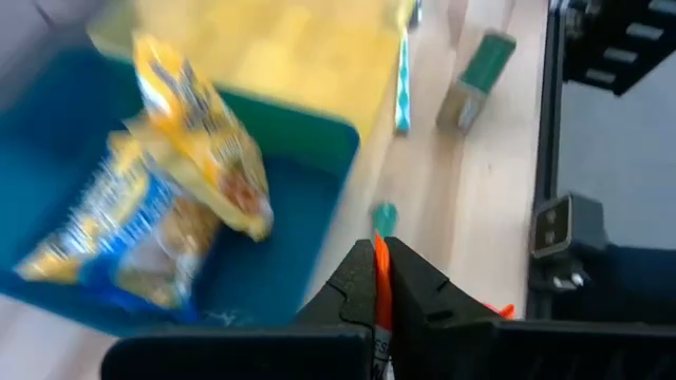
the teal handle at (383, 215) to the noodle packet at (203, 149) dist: 15.7 cm.
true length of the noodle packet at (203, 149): 15.4 cm.
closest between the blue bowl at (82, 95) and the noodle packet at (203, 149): The noodle packet.
